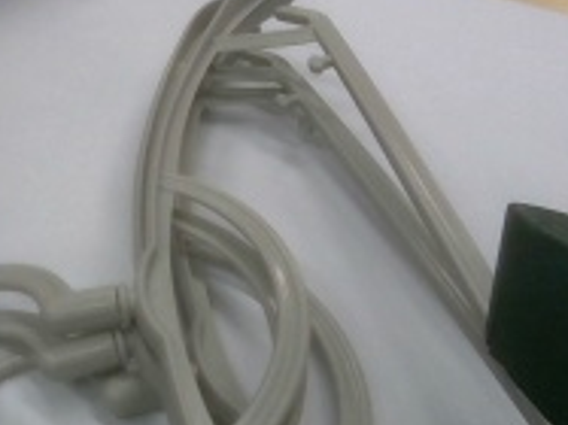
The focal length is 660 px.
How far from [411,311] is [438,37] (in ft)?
0.741

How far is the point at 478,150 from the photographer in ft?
1.071

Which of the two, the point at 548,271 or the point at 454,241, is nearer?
the point at 548,271

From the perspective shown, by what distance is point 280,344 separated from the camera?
0.197 m

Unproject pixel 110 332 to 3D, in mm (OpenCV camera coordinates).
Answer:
(-53, 37, 198)

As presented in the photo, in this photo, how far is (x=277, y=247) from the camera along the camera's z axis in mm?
227

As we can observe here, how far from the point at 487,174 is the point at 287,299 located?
14.2 cm

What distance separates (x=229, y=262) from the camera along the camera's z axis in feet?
0.798

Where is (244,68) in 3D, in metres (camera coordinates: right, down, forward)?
(-0.020, -0.072, 0.328)

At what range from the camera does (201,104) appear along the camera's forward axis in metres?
0.327

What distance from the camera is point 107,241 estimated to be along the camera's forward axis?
25.9 centimetres

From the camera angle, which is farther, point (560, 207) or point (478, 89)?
point (478, 89)

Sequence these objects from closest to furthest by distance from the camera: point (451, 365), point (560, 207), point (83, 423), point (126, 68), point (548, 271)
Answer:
point (548, 271) → point (83, 423) → point (451, 365) → point (560, 207) → point (126, 68)

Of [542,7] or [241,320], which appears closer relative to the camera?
[241,320]

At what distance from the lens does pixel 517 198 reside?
301 millimetres

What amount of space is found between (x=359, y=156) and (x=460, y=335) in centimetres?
9.3

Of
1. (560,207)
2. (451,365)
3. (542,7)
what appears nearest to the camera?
(451,365)

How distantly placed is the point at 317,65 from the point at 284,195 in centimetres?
11.3

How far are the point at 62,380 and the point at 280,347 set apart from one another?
0.073 meters

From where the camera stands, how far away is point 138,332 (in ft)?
0.648

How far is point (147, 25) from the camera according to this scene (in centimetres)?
40.7

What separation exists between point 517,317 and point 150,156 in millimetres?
197

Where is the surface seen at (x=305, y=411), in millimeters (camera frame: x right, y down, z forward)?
(6, 61, 209)
